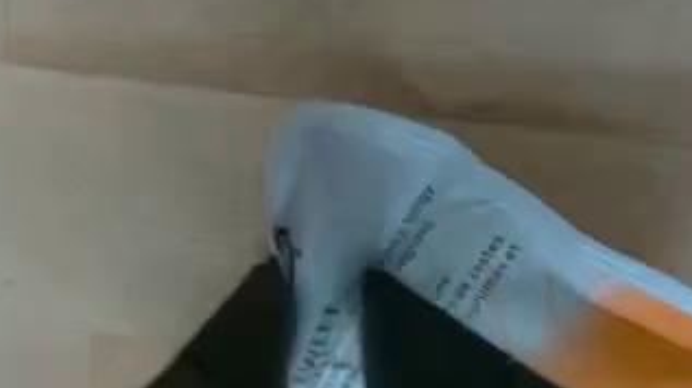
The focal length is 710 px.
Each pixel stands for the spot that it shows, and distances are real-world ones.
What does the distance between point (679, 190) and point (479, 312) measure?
35 mm

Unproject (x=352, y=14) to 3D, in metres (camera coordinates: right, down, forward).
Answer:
(0.001, -0.024, 0.093)

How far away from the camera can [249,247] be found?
0.106 meters

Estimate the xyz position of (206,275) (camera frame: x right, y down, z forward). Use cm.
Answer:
(-2.2, 1.3, 10.8)

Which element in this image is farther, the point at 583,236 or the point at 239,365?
the point at 583,236

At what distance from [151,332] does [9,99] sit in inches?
1.69

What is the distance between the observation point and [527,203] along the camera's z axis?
9.4 centimetres

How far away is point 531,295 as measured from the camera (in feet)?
0.322

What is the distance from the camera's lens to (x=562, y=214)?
0.343ft

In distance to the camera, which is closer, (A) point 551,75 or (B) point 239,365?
(B) point 239,365

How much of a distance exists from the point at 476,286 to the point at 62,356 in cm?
6.8

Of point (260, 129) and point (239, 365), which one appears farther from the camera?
point (260, 129)

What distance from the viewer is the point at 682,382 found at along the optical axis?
0.337 ft

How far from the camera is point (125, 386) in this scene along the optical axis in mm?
116

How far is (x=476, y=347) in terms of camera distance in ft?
0.264

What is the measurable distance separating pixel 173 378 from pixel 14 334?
56 millimetres

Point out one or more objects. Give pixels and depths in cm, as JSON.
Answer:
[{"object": "white-and-orange tea packet", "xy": [503, 293], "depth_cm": 9.8}]

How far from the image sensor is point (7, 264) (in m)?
0.105
